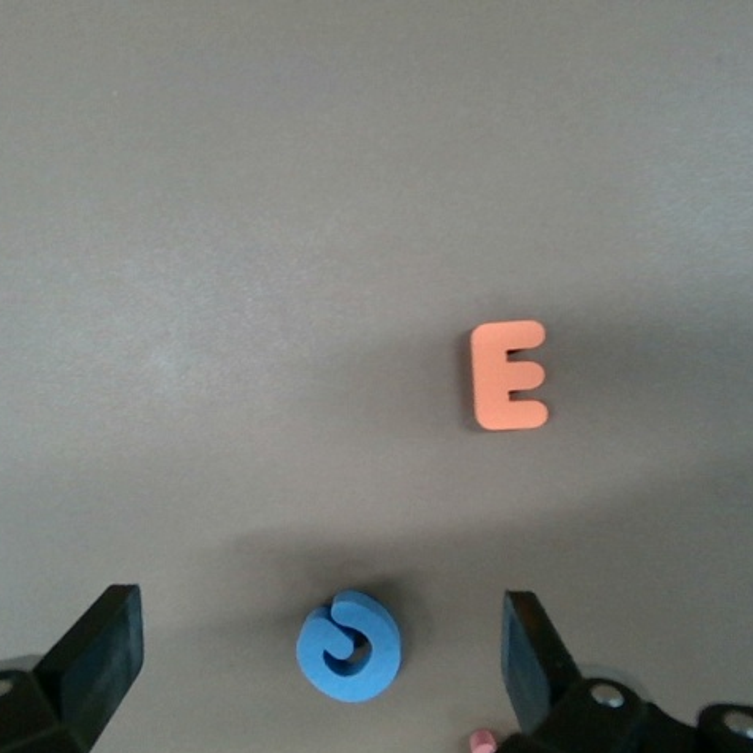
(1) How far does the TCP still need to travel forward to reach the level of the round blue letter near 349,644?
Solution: About 0.025 m along the axis.
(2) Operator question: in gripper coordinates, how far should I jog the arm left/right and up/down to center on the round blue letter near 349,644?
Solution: It's 0.007 m right and 0.020 m down in the gripper's frame.
